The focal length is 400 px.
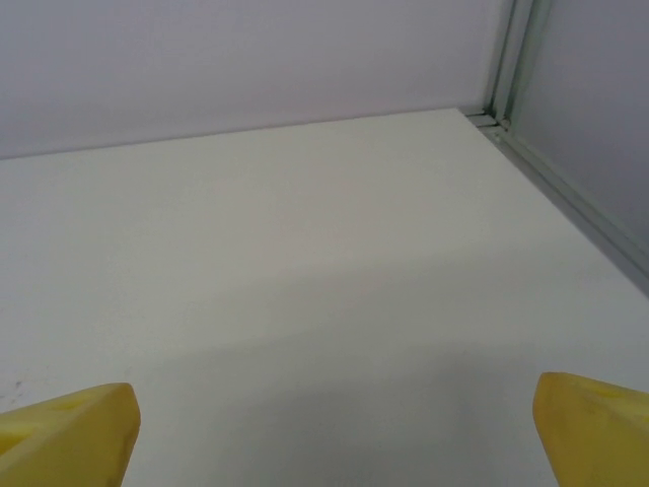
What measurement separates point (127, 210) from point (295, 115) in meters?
0.210

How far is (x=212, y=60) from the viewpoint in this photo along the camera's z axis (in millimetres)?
384

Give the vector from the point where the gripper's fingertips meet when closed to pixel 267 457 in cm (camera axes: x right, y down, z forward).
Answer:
(-2.7, 5.6, 7.6)

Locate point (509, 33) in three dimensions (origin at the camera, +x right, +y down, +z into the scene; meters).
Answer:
(0.181, -0.207, 0.388)

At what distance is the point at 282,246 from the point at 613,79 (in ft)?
0.956

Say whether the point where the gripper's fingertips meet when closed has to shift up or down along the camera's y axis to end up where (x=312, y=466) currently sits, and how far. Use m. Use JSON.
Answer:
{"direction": "down", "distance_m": 0.058}

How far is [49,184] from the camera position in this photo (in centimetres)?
33.8

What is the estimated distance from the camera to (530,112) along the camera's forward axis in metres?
0.405

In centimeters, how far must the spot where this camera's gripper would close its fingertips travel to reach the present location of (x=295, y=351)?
11.8

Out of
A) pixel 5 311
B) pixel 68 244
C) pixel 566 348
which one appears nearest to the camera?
pixel 566 348

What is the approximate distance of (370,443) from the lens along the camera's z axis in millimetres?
172

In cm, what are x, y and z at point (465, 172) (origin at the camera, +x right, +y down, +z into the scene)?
(11.5, -5.8, 32.8)

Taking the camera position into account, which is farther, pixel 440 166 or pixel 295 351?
pixel 440 166

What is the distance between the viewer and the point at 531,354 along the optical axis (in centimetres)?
20.1

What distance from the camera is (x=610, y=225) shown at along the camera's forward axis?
0.283m

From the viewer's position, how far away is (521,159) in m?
0.370

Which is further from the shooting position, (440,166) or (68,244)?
(440,166)

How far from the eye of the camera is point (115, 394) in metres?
0.087

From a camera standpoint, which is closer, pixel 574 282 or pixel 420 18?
pixel 574 282

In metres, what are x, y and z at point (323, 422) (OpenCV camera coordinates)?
(-0.001, 0.082, 0.180)

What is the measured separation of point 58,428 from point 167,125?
1.327ft

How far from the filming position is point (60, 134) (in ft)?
1.346

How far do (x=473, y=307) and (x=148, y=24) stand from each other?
1.199 feet

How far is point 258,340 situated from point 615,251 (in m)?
0.238

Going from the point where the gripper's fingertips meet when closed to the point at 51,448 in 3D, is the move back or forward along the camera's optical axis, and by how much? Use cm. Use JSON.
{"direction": "back", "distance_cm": 2.6}

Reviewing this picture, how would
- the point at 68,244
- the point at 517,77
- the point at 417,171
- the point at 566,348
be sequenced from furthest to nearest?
the point at 517,77 → the point at 417,171 → the point at 68,244 → the point at 566,348

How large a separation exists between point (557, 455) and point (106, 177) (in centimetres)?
36.9
